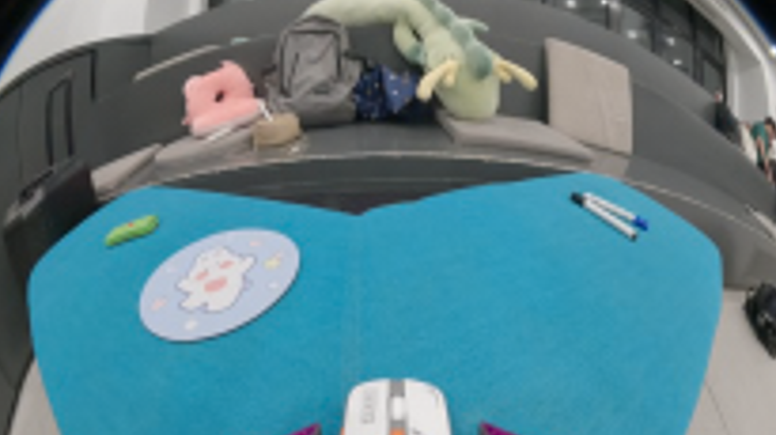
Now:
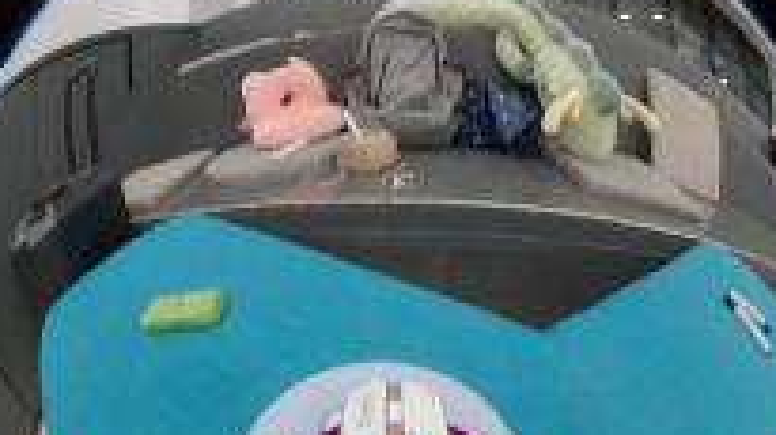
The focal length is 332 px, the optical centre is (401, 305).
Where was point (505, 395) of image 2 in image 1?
[311, 237]
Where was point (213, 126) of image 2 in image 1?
[161, 124]
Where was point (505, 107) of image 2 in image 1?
[395, 85]
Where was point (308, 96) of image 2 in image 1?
[236, 92]
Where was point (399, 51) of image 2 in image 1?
[307, 48]
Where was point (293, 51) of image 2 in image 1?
[226, 55]
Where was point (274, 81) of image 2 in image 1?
[209, 82]
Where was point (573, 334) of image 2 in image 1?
[380, 210]
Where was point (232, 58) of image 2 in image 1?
[178, 65]
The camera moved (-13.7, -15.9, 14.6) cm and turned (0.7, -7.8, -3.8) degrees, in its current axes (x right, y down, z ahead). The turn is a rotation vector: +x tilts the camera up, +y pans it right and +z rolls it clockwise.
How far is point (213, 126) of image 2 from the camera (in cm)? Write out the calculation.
Same point in image 1: (161, 124)
Lens distortion: too large to triangulate
Estimated depth ≈ 97.1 cm
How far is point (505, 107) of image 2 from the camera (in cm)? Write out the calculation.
Same point in image 1: (395, 85)
Lens distortion: too large to triangulate
Estimated depth ≈ 77.7 cm
